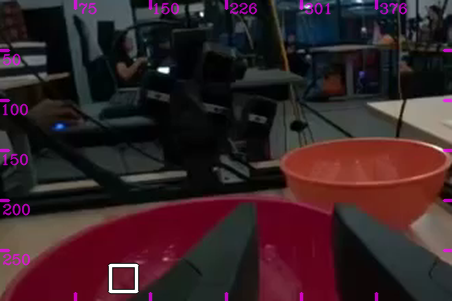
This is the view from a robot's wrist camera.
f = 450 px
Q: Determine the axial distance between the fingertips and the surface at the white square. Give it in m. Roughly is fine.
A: 0.23 m
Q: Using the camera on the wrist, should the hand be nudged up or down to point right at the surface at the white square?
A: down
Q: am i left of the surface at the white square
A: no
